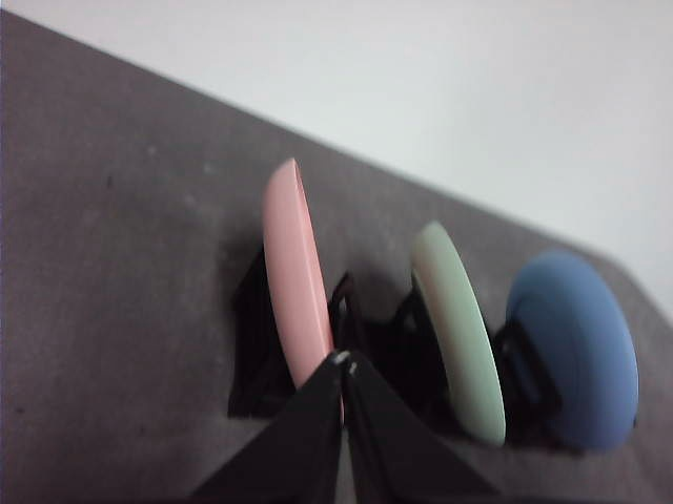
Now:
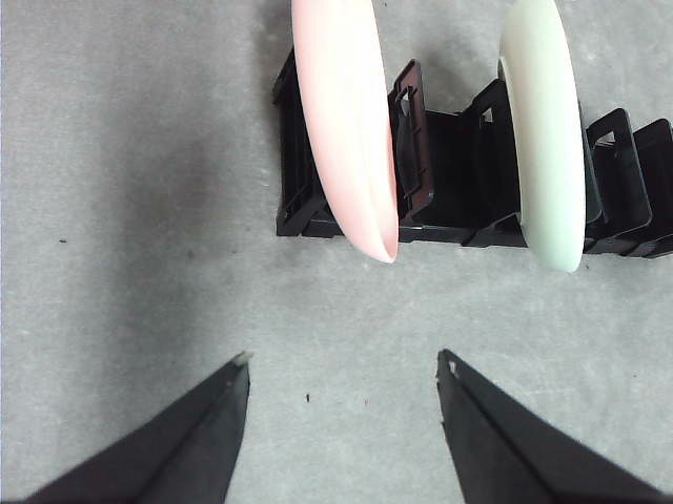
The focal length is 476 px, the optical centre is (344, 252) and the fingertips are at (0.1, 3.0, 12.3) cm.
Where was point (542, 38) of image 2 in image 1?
[440, 249]
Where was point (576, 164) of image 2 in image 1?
[485, 347]
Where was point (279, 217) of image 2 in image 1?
[231, 399]
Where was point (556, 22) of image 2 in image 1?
[448, 241]
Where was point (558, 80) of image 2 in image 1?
[458, 281]
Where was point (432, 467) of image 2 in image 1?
out of view
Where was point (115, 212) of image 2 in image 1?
[75, 388]
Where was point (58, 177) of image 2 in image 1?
[29, 354]
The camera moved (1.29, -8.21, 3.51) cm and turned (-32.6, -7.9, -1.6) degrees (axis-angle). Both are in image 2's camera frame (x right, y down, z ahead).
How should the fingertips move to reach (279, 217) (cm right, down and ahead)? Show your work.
Same point in image 1: (231, 399)
Lens distortion: small
With the camera's turn undone = (231, 399) rotated by (32.6, 7.9, 1.6) degrees = (301, 118)
Shift in y = 118 - 217 = -99 px
Pixels from centre = 118 - 252 = -134 px
Depth = (focal length · move down - pixels from centre · move ahead) / shift = (476 · (-8.21) - (-134) · 3.51) / (-99) = (-3907.96 - (-470.34)) / (-99) = -3437.62 / (-99) = 34.7 cm
Right of the camera = (x - centre x) · depth / focal length = (279 - 344) · 34.7 / 476 = -4.7 cm
Down from the camera = (y - centre y) · depth / focal length = (217 - 252) · 34.7 / 476 = -2.6 cm
Offset = (right, down, depth) - fingertips = (-4.7, -2.6, 34.7) - (0.1, 3.0, 12.3) = (-4.8, -5.6, 22.4) cm
Between the fingers? no
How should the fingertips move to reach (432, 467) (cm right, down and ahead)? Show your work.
Same point in image 1: out of view, so can't triangulate
Depth ≈ 34.2 cm
Right of the camera = (x - centre x) · depth / focal length = (432 - 344) · 34.2 / 476 = 6.3 cm
Down from the camera = (y - centre y) · depth / focal length = (467 - 252) · 34.2 / 476 = 15.4 cm
Offset = (right, down, depth) - fingertips = (6.3, 15.4, 34.2) - (0.1, 3.0, 12.3) = (6.2, 12.4, 21.9) cm
Between the fingers? no
